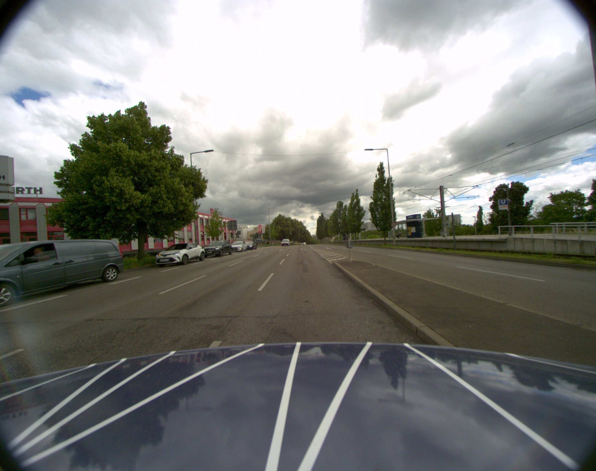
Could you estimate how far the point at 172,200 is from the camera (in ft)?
49.0

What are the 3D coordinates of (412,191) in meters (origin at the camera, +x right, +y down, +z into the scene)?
(13.84, -5.66, 25.65)

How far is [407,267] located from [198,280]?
9724mm

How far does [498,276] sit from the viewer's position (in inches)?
297

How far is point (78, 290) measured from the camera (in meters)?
7.96

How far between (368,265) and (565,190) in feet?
269

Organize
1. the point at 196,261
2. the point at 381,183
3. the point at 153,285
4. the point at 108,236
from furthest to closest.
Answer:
the point at 381,183, the point at 196,261, the point at 108,236, the point at 153,285

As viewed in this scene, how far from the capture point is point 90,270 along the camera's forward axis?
802cm

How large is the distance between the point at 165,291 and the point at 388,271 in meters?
8.28

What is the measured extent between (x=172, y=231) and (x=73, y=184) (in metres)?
6.51

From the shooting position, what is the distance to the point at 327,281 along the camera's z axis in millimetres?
7664

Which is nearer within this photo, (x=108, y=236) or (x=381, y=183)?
(x=108, y=236)

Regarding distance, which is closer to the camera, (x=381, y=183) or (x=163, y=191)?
(x=163, y=191)

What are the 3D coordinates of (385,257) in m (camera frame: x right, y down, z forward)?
(5.93, 1.38, 14.44)

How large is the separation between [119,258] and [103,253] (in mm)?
731

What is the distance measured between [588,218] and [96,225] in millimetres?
55808

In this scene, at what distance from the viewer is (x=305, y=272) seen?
9.80 meters

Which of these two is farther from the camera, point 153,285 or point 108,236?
point 108,236

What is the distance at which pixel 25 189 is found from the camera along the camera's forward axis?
25316 millimetres

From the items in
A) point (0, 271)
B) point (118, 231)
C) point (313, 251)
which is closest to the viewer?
point (0, 271)

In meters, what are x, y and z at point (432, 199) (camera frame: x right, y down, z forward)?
(16.45, -4.71, 25.76)

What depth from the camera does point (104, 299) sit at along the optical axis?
20.8ft

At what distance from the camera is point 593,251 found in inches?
473
